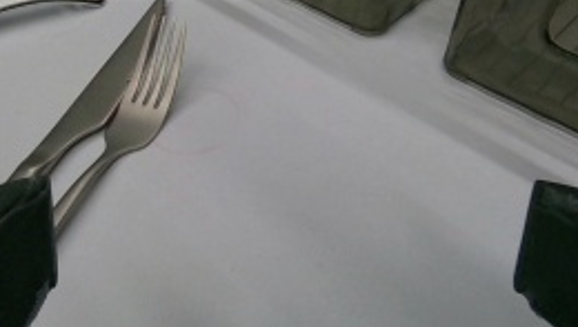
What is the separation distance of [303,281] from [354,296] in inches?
0.64

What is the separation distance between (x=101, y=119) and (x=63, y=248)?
60mm

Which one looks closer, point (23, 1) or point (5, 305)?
point (5, 305)

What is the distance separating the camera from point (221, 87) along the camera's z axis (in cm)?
21.4

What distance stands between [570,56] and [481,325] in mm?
102

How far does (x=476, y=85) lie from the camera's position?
0.212 m

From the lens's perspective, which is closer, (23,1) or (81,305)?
(81,305)

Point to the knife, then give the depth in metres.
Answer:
(98, 96), 0.207 metres

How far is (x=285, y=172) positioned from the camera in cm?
18.4

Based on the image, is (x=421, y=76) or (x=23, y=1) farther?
(x=23, y=1)

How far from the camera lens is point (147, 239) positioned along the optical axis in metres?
0.165

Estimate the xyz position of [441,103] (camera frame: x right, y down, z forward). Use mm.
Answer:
(62, -25, 206)

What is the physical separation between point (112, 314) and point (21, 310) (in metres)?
0.088

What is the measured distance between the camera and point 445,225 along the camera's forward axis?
0.169 meters

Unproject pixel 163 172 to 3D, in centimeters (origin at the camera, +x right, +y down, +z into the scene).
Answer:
(-4.9, 0.3, 18.4)

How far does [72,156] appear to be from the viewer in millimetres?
188

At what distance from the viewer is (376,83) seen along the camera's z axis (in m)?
0.214

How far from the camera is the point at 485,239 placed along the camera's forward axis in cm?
16.6
